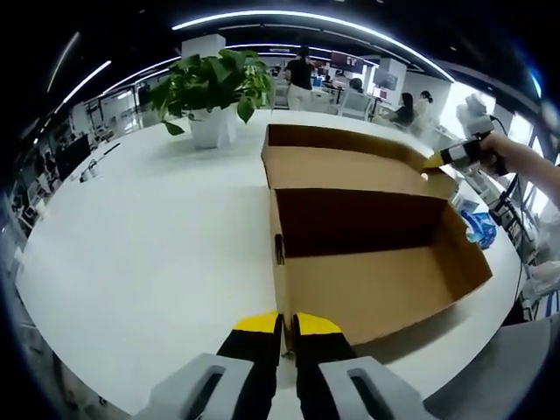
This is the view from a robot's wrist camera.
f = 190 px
[request] camera distance: the point at (294, 255) less than the point at (190, 213)? True or false?
[reply] true
[request] How far is the point at (432, 201) from me, looking through this camera (mm)?
[reply] 212mm
[request] Estimate the distance between the camera and the point at (330, 220). Give it in mm.
[reply] 218mm
[request] Is it more than 300mm from the camera to the point at (365, 260)? True or false?
[reply] false
[request] State how much farther from the camera the point at (430, 154) is than the point at (232, 139). Give it in mm.
[reply] 241mm
[request] Find the distance between the point at (365, 260) and the point at (330, 220). Give it in mm.
[reply] 74mm
